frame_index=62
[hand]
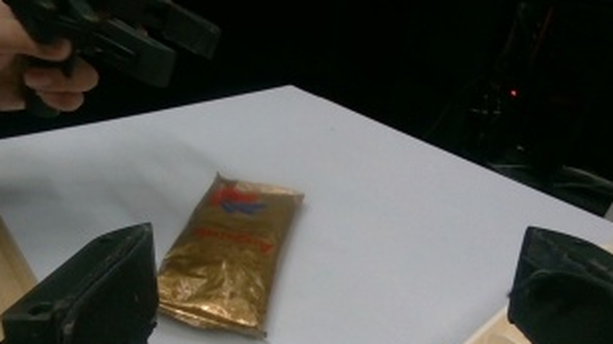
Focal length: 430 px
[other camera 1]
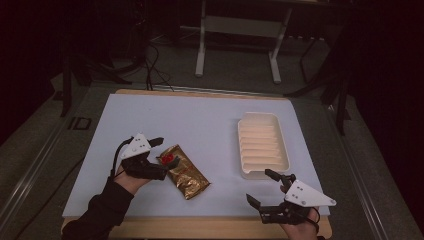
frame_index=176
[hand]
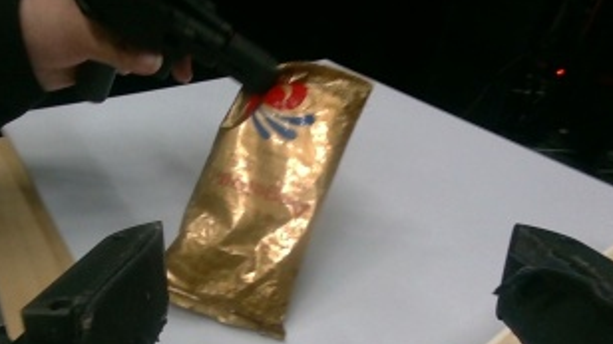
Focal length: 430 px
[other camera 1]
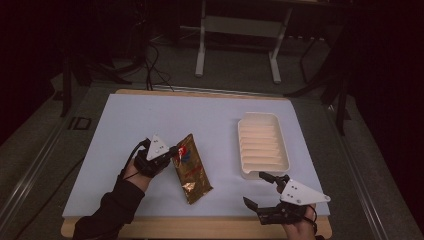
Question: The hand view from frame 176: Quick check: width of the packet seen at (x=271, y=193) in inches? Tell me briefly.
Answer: I'd estimate 3.4 inches.

